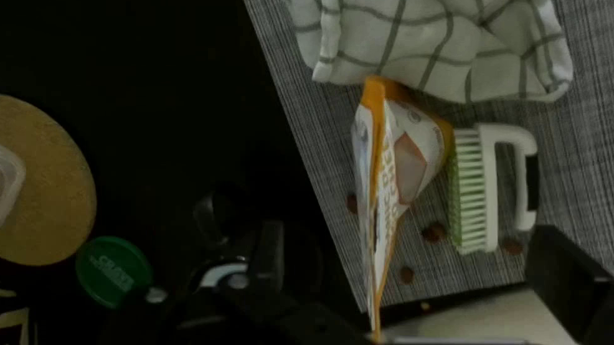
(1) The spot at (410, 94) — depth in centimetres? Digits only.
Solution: 35.5
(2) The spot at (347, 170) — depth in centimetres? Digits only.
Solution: 39.7
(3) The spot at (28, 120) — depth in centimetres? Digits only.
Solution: 44.4
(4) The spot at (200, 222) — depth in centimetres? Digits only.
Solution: 34.8
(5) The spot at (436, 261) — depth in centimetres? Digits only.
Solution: 41.1
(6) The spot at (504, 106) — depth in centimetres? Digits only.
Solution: 36.0
